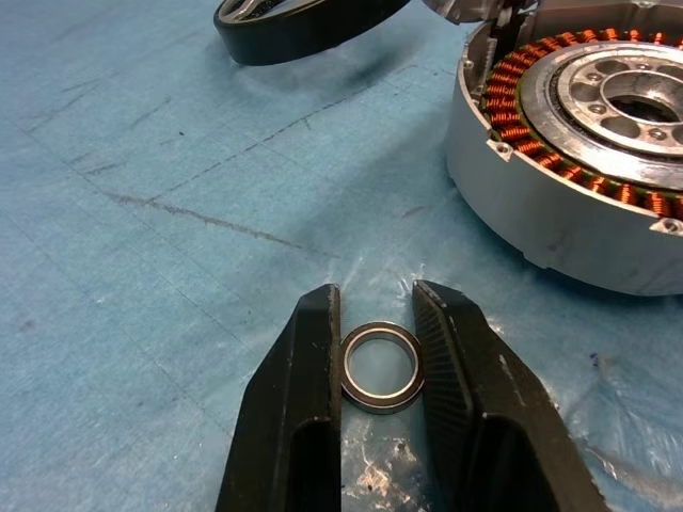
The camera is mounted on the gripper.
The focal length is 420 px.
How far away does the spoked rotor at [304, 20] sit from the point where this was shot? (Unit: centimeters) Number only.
13.6
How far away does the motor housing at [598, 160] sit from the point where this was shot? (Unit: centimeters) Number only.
9.5
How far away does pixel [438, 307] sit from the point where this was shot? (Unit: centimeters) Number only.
8.7
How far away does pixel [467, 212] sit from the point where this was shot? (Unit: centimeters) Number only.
12.3
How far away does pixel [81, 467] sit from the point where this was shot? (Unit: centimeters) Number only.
8.9
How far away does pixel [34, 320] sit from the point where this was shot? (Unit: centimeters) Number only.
11.0
